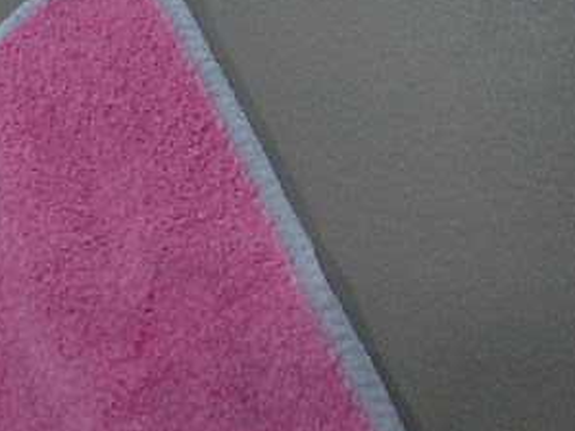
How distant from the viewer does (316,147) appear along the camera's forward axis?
0.219 metres

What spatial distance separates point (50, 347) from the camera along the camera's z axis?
0.761 ft

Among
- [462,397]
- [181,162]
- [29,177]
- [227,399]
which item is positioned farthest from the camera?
[29,177]

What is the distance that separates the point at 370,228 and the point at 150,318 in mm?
60

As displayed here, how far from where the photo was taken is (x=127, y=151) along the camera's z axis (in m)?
0.242

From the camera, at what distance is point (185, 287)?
221mm

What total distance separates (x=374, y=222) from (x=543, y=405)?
0.057 metres

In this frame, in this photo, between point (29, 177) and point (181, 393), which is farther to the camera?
point (29, 177)

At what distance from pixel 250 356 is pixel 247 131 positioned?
2.27 inches

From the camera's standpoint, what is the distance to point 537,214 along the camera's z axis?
18.8cm

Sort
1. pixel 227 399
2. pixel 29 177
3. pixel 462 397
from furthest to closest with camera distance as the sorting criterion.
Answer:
pixel 29 177 → pixel 227 399 → pixel 462 397

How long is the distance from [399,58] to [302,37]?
0.096 feet

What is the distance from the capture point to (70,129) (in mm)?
255

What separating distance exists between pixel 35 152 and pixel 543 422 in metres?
0.159

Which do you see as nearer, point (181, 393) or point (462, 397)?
point (462, 397)

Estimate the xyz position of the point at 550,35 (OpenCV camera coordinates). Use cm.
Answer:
(6.0, -4.1, 19.8)

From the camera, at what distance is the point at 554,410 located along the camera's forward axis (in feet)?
0.575

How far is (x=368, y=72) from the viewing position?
21.8 centimetres

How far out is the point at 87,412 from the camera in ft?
0.721

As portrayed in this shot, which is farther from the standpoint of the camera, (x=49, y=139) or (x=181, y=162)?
(x=49, y=139)

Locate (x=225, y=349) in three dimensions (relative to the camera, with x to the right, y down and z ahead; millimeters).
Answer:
(-14, 31, 209)

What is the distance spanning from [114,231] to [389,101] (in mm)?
80

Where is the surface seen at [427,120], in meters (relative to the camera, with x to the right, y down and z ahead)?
(0.033, -0.022, 0.207)
